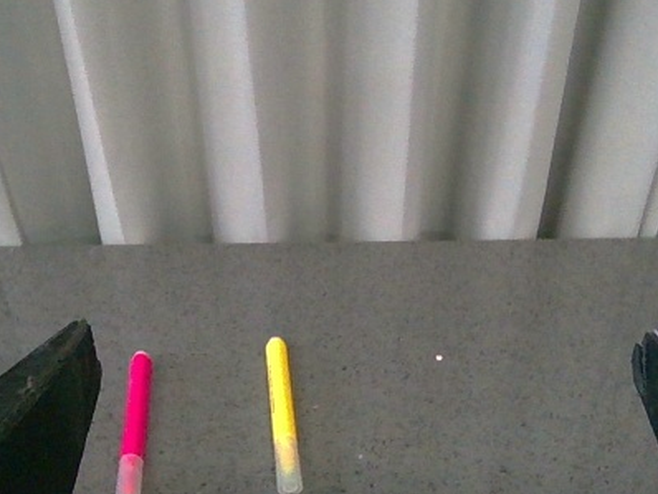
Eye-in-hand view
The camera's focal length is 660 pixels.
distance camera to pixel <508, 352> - 53.2 cm
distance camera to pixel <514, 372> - 51.4 cm
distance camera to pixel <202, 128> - 63.1 cm
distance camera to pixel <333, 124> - 64.8 cm
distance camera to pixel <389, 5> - 55.1 cm
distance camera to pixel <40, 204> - 67.0 cm
